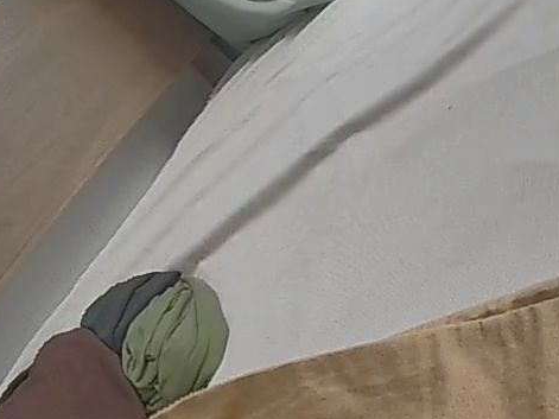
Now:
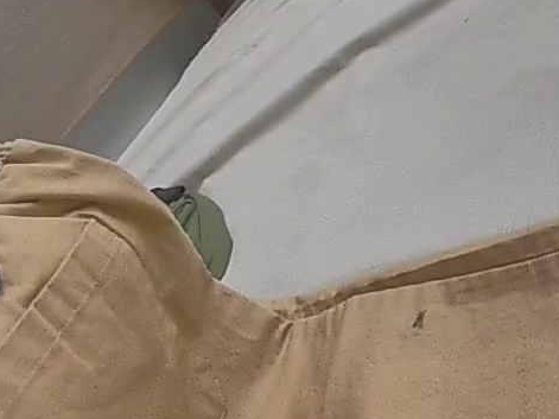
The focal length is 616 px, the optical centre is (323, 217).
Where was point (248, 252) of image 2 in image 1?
[245, 340]
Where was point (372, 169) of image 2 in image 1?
[361, 259]
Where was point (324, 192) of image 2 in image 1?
[316, 282]
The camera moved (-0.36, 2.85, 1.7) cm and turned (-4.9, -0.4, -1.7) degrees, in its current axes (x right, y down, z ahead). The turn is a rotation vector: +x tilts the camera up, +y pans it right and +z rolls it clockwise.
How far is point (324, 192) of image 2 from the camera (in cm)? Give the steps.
Match in image 1: (316, 282)
Lens distortion: small
Corrected for the turn = (316, 282) rotated by (4.9, 0.4, 1.7) degrees = (319, 229)
Parallax in y = 229 − 192 = 37 px
Pixels from centre = 229 − 217 = 12 px
Depth = (focal length × move down − pixels from centre × move ahead) / parallax = (616 × 2.85 − 12 × 1.7) / 37 = (1755.6 − 20.4) / 37 = 1735.2 / 37 = 46.9 cm
